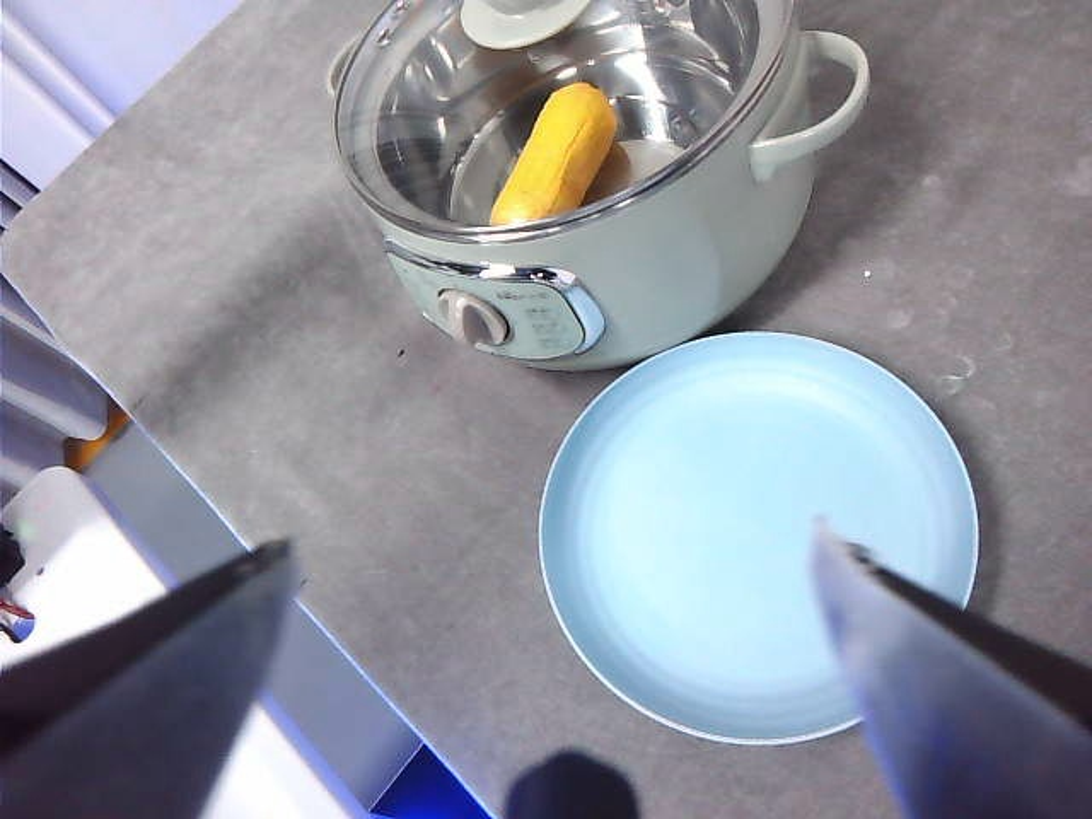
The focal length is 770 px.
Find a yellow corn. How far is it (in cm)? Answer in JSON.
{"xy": [574, 128], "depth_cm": 42.8}
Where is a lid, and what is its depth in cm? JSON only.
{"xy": [437, 110], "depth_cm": 46.8}
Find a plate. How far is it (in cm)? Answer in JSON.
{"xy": [691, 482], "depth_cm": 39.9}
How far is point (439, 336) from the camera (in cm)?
50.5
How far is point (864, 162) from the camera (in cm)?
46.6
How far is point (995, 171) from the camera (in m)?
0.436
